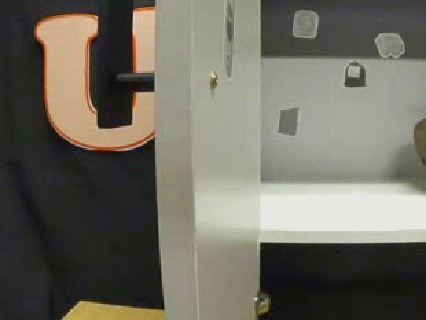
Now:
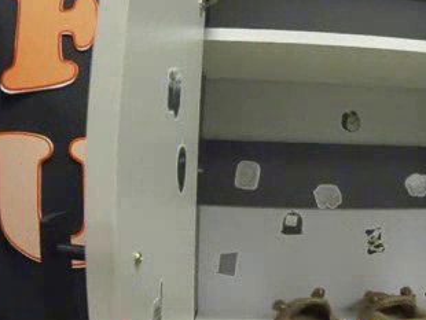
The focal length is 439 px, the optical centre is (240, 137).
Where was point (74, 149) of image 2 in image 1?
[130, 18]
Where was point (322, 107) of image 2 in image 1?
out of view
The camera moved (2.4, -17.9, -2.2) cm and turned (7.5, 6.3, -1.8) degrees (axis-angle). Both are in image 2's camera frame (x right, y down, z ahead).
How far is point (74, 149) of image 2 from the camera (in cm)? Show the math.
In image 1: (130, 18)
Lens distortion: too large to triangulate
Depth by eye ≈ 89.7 cm
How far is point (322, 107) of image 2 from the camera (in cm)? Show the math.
In image 1: out of view, so can't triangulate
Depth by eye ≈ 72.9 cm
